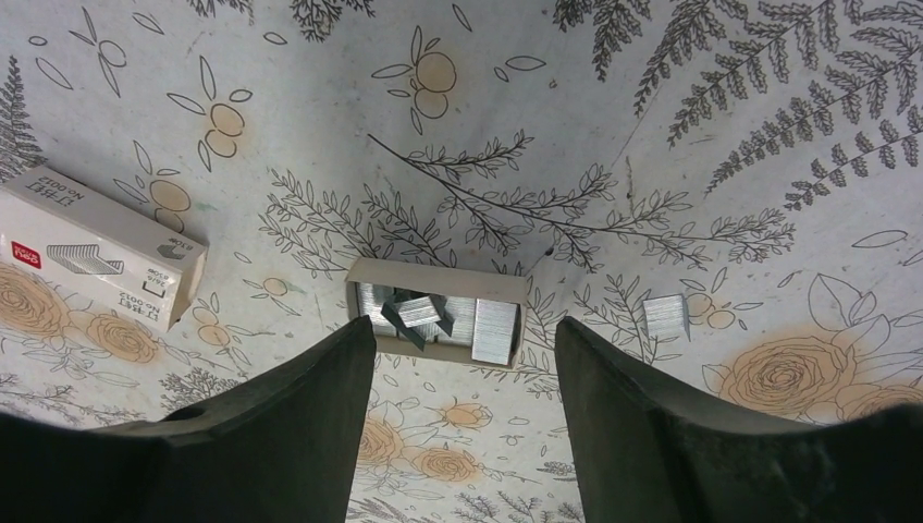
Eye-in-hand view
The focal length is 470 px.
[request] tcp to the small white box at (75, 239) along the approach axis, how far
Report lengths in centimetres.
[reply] 1.5
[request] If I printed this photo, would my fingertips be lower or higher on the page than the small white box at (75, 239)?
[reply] lower
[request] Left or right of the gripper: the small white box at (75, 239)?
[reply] left
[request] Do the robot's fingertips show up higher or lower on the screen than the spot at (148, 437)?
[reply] higher
